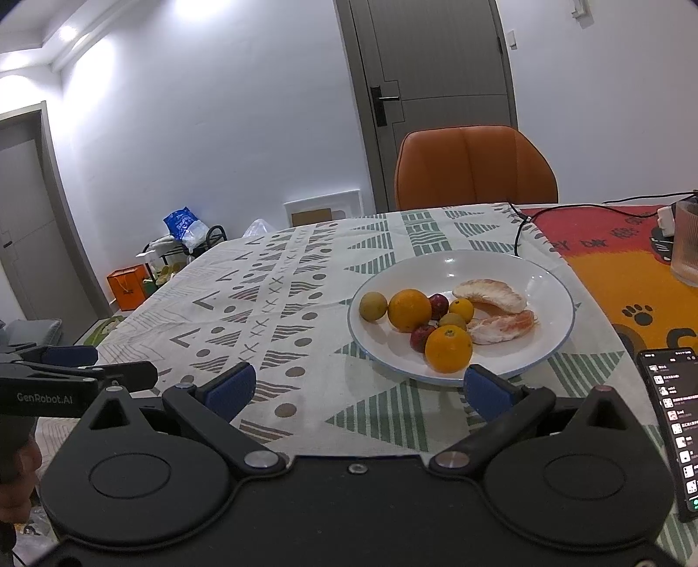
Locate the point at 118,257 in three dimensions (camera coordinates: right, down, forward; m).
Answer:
(-1.996, -0.249, 2.161)

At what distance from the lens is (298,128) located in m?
1.651

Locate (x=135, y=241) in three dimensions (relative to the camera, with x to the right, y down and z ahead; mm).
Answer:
(-1736, -358, 2079)

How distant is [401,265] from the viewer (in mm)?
358

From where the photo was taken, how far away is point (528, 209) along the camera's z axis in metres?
0.575

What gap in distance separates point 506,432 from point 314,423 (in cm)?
19.3

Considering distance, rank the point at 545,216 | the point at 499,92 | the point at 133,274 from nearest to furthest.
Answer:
1. the point at 545,216
2. the point at 499,92
3. the point at 133,274

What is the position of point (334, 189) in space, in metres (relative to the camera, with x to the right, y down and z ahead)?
(-0.135, -0.564, 1.807)

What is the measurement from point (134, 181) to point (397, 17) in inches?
79.80

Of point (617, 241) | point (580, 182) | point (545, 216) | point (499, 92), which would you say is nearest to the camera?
point (617, 241)

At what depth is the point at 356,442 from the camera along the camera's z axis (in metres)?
0.211

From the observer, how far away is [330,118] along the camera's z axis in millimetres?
1613

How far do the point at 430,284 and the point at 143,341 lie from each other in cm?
39.0

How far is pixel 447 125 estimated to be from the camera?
5.139 ft

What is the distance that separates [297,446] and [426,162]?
0.781 metres

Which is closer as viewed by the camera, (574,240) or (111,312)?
(574,240)

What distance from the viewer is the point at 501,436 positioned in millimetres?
63

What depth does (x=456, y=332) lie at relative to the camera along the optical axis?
0.241 metres

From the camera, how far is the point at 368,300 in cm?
29.5

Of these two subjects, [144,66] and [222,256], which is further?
[144,66]

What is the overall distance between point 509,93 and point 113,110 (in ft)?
8.590

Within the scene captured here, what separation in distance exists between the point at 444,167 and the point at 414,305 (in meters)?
0.667

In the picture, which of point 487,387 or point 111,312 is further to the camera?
point 111,312
